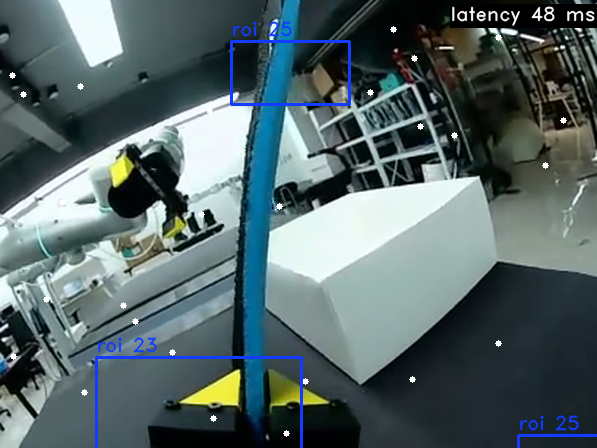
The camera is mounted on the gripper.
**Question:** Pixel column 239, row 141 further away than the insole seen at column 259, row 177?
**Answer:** yes

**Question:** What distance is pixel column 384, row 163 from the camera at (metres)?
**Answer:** 3.95

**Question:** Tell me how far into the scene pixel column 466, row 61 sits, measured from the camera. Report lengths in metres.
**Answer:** 4.19

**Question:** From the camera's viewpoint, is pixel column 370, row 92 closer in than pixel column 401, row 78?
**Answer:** no

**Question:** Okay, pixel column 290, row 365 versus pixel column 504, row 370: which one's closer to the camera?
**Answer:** pixel column 504, row 370

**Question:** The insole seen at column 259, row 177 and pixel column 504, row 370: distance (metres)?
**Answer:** 0.31

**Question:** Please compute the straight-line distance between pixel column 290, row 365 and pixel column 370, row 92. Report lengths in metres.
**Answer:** 3.69

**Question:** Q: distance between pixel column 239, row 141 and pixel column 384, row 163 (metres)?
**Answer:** 2.28

